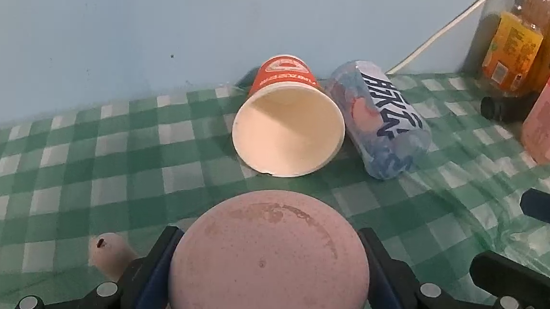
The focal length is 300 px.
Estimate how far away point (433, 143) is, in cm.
30.3
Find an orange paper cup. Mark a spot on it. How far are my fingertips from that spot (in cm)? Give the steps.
Where the fingertips would meet: at (266, 228), depth ≈ 13.1 cm
Orange paper cup: at (288, 129), depth ≈ 25.8 cm
Forward = object depth - fingertip depth = 25.8 - 13.1 = 12.7 cm
Right of the fingertips ≈ 1.9 cm
Down from the fingertips ≈ -5.4 cm
Distance = √(forward² + right² + down²) = √(12.7² + 1.9² + (-5.4)²) = 13.9 cm
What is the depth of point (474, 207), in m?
0.24
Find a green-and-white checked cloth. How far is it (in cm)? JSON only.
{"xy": [25, 196], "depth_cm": 21.6}
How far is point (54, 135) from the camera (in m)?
0.28
